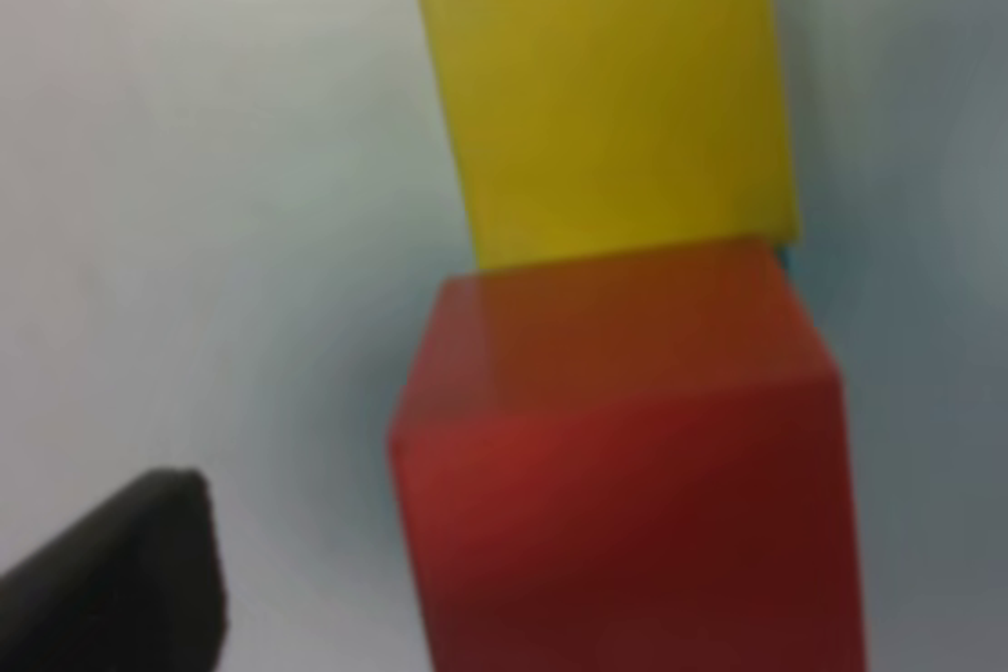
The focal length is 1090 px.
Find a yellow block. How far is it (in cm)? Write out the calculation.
Position in the image: (609, 86)
Edge pixels: (450, 134), (782, 72)
Size in the image = √((782 - 450)² + (134 - 72)²) = 338 px
True size ≈ 4.1 cm
Depth = focal length · true size / size in the image = 1090 · 4.1 / 338 = 13.2 cm
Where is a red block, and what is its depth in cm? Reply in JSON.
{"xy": [627, 458], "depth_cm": 10.0}
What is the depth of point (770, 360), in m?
0.10
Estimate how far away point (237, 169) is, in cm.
17.2
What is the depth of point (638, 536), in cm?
10.3
